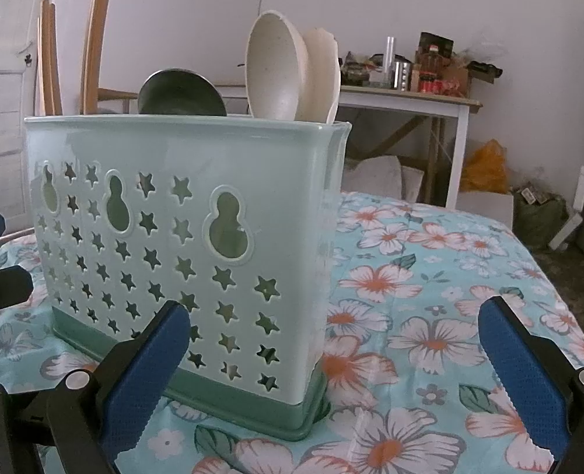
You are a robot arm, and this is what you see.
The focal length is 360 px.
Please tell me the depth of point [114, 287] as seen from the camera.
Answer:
16.7 centimetres
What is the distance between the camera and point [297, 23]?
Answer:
233.7 centimetres
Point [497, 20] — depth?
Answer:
169.8 centimetres
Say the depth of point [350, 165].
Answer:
165.1 centimetres
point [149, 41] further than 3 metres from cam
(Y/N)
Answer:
N
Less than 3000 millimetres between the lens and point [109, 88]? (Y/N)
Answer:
Y
